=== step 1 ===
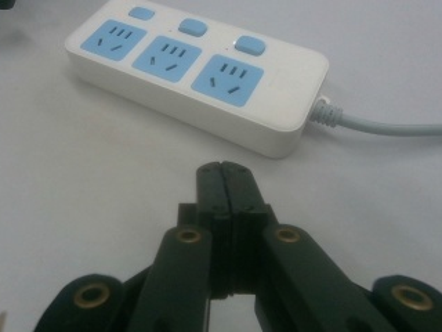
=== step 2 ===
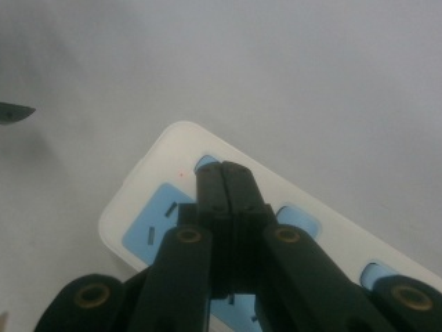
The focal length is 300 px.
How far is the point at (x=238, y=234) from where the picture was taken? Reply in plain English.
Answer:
Approximately 8.0 cm.
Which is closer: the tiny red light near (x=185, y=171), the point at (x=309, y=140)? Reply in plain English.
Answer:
The tiny red light near (x=185, y=171) is the nearer one.
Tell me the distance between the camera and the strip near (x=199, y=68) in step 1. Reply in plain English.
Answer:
Estimated at 18.4 cm.
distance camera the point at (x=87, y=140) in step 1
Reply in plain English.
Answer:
18.9 cm, roughly.
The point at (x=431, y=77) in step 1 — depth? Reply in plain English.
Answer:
The depth is 23.1 cm.
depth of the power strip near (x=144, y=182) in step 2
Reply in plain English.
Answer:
Roughly 13.8 cm from the viewpoint.
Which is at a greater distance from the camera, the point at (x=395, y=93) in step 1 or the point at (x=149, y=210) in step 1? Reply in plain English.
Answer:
It's the point at (x=395, y=93) in step 1.
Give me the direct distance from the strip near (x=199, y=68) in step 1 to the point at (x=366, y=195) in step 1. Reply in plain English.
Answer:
Just about 12.4 cm.
